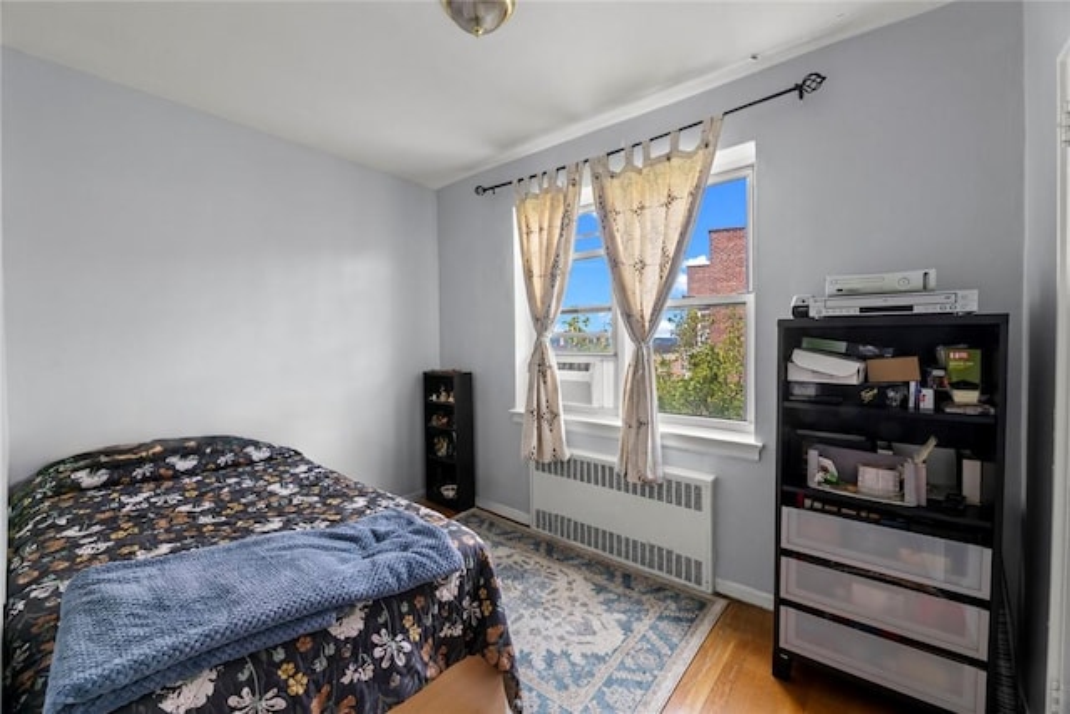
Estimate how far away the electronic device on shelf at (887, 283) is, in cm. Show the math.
Endpoints: (824, 286), (936, 279)
True size ≈ 38.1 cm
Size in pixels = √((936 − 824)² + (286 − 279)²) = 112 px
Focal length ≈ 440 px
Distance = focal length × true size ÷ size in pixels = 440 × 38.1 ÷ 112 = 149.7 cm
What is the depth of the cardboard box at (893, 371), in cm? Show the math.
Endpoints: (866, 372), (920, 368)
True size ≈ 19.2 cm
Size in pixels = √((920 − 866)² + (372 − 368)²) = 54 px
Distance = focal length × true size ÷ size in pixels = 440 × 19.2 ÷ 54 = 156.4 cm
